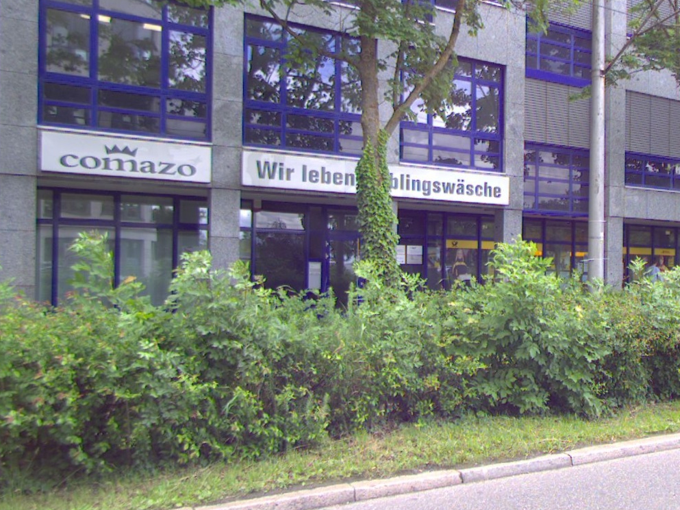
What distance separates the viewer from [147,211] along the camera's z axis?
17382 millimetres

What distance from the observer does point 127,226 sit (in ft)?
56.5

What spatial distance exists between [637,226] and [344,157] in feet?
56.2

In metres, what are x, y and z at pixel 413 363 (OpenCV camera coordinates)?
(0.67, 0.94, 6.08)

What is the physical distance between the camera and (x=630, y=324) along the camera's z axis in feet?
21.9

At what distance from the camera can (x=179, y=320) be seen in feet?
17.5

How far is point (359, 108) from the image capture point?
1165cm

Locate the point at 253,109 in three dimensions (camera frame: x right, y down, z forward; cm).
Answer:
(-182, -305, 1533)

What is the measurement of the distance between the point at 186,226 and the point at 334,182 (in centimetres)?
407

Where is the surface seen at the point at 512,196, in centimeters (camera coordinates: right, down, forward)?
(462, -153, 1763)

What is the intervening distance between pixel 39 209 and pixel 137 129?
142 inches

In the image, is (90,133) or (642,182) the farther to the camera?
(642,182)

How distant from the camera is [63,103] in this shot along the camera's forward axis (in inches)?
552

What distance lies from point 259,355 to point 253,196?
41.7 ft

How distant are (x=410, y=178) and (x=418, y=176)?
262 millimetres

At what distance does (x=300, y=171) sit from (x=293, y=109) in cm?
141

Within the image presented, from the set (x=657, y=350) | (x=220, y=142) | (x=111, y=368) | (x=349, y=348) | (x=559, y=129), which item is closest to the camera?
(x=111, y=368)

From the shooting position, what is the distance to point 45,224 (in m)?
16.5

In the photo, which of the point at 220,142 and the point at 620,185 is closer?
the point at 220,142

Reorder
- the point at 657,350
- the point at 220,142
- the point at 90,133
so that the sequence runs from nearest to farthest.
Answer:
the point at 657,350 → the point at 90,133 → the point at 220,142

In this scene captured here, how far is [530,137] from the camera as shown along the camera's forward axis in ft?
60.8

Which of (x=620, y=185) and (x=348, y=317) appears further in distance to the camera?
(x=620, y=185)

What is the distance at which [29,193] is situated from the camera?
16.4 metres
